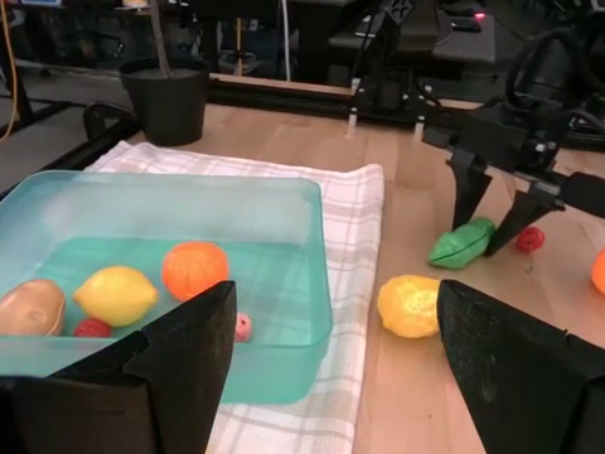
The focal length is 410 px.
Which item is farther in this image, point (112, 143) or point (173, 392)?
point (112, 143)

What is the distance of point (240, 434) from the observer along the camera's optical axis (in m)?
0.240

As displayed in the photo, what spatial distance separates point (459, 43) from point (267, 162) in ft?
2.065

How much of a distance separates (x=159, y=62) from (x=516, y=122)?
1.423 feet

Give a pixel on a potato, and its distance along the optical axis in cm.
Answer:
[24,309], 25.9 cm

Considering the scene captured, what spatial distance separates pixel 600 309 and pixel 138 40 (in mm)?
3704

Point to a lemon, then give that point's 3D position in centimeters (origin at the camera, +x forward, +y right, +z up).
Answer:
(117, 294), at (28.0, -12.8, -4.7)

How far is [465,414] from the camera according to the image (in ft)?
0.854

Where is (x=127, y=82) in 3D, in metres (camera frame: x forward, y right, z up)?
(0.520, -0.224, 0.185)

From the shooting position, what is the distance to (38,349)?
21.8cm

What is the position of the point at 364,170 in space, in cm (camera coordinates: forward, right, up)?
(49.5, 7.5, 6.8)

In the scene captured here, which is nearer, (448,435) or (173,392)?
(173,392)

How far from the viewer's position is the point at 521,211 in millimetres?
367

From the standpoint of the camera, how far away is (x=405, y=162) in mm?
563

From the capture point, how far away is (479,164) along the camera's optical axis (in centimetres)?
38.8

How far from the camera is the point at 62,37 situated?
336.1cm

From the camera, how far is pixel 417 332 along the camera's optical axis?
0.294 m

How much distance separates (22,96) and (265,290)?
2.804m

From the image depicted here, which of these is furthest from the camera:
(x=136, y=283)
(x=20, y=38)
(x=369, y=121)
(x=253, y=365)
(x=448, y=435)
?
(x=20, y=38)
